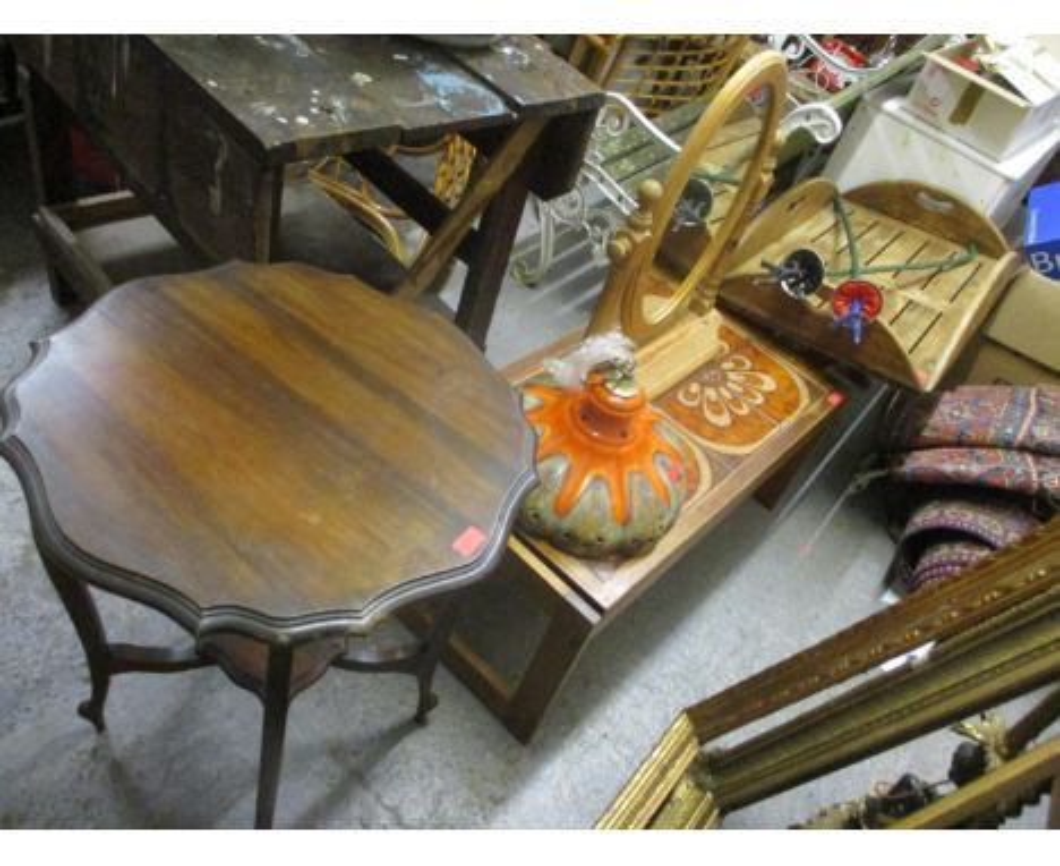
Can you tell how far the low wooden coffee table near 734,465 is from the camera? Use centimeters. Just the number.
178.7
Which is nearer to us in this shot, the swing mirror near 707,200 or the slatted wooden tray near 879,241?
swing mirror
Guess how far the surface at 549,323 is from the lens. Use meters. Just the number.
2.472
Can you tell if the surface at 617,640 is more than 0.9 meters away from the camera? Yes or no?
Yes.
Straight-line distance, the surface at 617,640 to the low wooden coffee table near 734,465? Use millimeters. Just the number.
347
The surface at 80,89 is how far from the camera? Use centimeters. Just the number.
170.2
